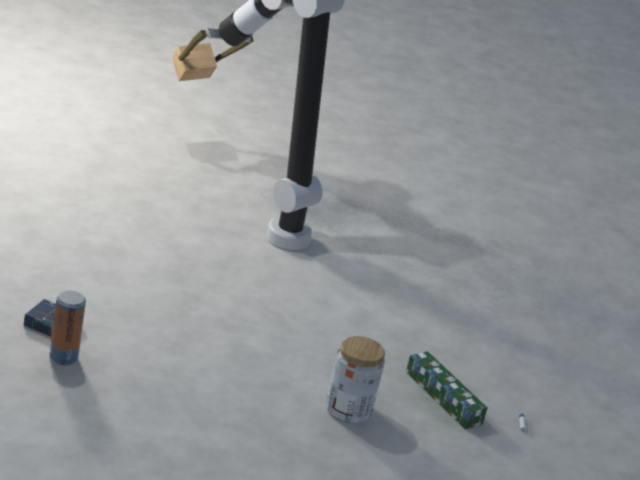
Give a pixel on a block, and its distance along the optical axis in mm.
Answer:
(195, 63), 3514 mm

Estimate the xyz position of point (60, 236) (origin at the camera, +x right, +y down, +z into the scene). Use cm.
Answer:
(-53.7, -0.7, 328.3)

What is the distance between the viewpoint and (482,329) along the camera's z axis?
10.756ft

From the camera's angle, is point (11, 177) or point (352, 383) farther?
point (11, 177)

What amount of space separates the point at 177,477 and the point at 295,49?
1.92 metres

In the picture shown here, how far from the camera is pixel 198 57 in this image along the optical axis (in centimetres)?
352.2

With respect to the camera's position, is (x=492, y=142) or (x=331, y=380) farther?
(x=492, y=142)

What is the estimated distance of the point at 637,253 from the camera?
12.133ft

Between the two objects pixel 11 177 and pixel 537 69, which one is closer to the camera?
pixel 11 177

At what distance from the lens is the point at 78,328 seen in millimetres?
2865

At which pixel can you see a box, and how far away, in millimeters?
(446, 390), 2988 millimeters

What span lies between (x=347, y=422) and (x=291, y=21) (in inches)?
74.17

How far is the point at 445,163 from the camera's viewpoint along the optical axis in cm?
391.9

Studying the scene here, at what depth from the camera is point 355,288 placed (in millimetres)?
3324

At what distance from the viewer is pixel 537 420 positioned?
3031 mm

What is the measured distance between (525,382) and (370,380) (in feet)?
1.38

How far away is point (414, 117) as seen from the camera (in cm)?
411.9

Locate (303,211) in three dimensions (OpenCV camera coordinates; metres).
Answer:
(-0.035, -0.061, 3.387)

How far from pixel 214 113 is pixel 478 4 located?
1.33 meters
